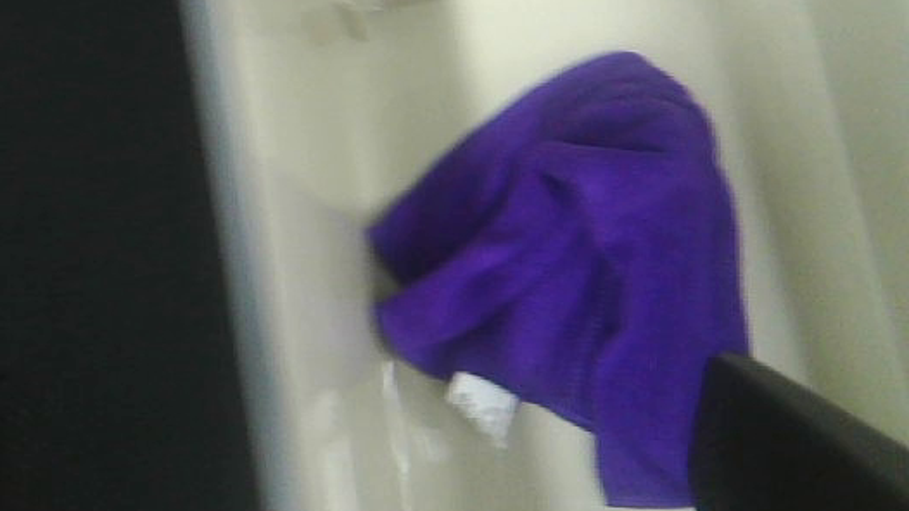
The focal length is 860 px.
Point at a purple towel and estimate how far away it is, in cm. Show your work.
Position in the image: (560, 254)
Opposite edges: (513, 390), (706, 119)
Size in pixels = √((706 − 513)² + (390 − 119)²) = 333 px
Actual size ≈ 13.4 cm
Depth = focal length × actual size ÷ size in pixels = 860 × 13.4 ÷ 333 = 34.6 cm
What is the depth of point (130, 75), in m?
0.42
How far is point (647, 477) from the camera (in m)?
0.36
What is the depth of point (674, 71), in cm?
39.9
